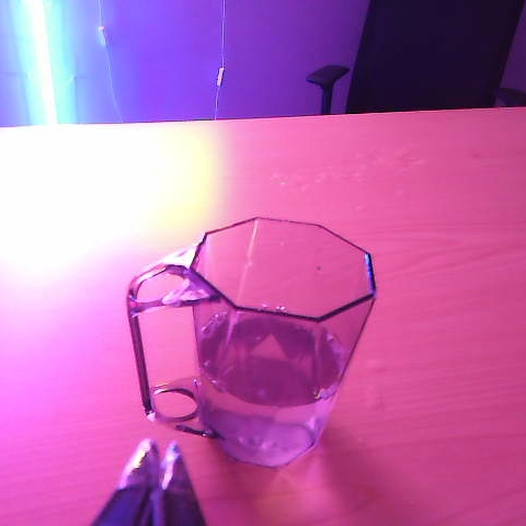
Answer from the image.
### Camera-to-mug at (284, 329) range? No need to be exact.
19 cm.

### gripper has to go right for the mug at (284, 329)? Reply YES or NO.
YES.

